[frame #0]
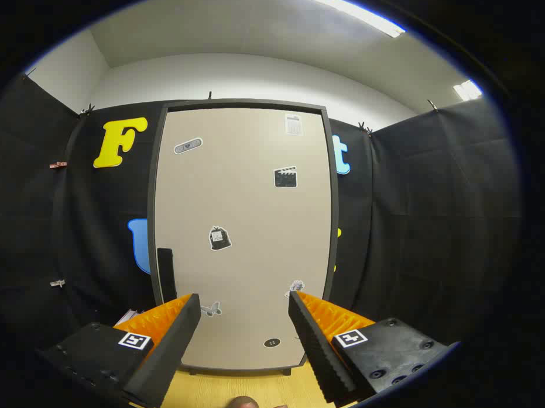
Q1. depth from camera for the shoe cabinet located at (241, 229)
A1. 34.8 cm

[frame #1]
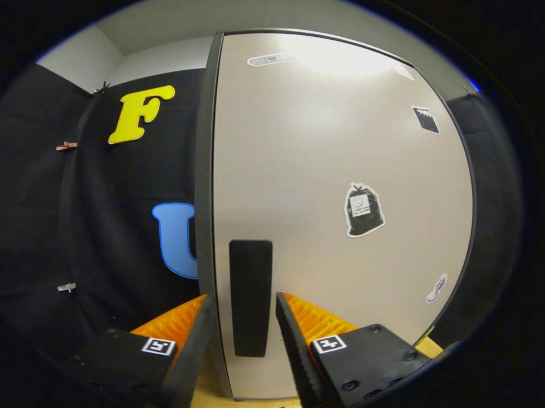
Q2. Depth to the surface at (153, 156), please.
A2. 62.9 cm

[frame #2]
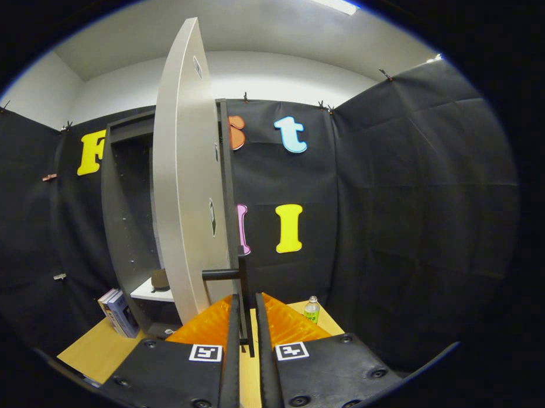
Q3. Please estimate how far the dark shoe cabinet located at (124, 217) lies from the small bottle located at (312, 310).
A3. 79.3 cm

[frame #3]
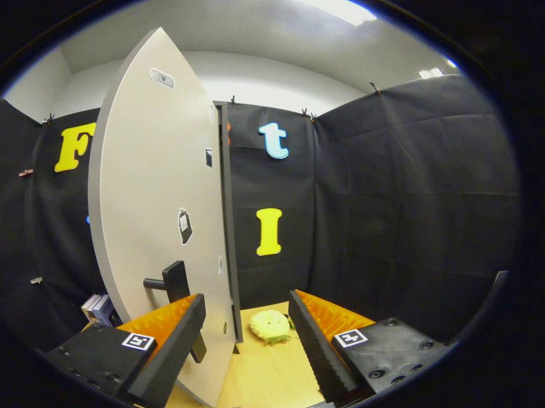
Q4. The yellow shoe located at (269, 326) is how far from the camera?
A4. 67.7 cm

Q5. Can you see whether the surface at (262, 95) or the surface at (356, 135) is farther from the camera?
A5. the surface at (262, 95)

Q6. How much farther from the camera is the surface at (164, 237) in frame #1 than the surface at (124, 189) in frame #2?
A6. 13.0 cm

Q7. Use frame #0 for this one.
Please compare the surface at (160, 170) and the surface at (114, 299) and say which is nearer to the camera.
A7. the surface at (160, 170)

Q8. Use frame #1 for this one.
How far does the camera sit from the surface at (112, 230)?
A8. 53.8 cm

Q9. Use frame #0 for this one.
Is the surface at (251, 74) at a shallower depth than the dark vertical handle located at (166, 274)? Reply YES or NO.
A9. NO

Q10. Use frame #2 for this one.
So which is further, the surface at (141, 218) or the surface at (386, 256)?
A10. the surface at (386, 256)

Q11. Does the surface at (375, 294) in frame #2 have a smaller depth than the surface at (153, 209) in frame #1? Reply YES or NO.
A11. NO

